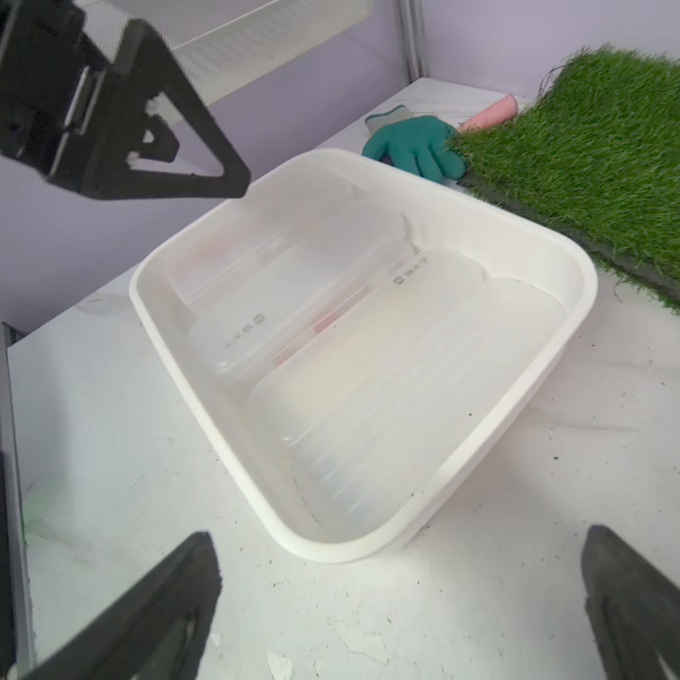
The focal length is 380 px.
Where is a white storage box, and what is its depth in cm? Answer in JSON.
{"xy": [361, 315], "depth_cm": 32.7}
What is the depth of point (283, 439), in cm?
27.3
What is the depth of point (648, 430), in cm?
24.6
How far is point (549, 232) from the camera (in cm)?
26.9
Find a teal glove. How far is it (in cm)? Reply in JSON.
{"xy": [409, 140], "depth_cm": 49.0}
